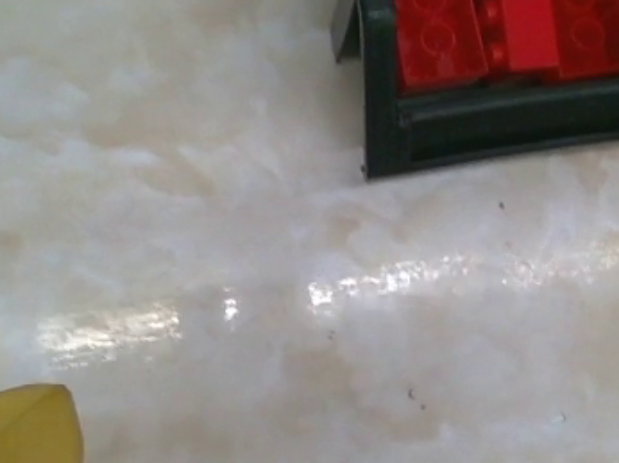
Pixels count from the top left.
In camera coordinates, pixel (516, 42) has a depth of 24.0 cm.
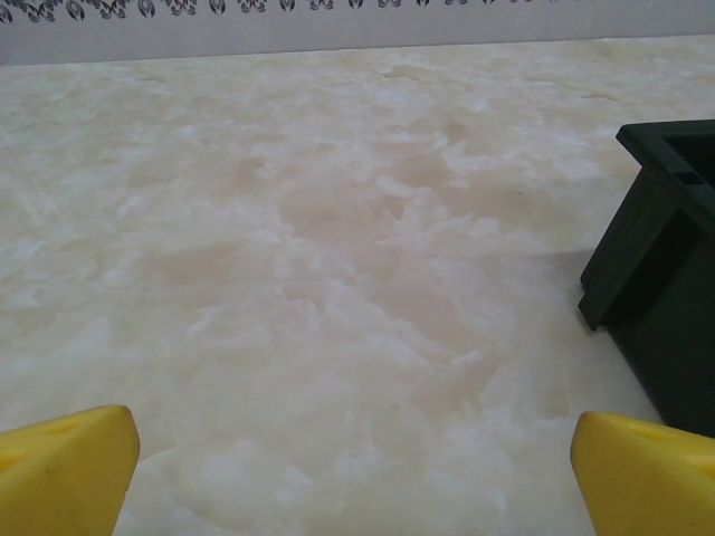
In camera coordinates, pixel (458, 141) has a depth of 30.1 cm.
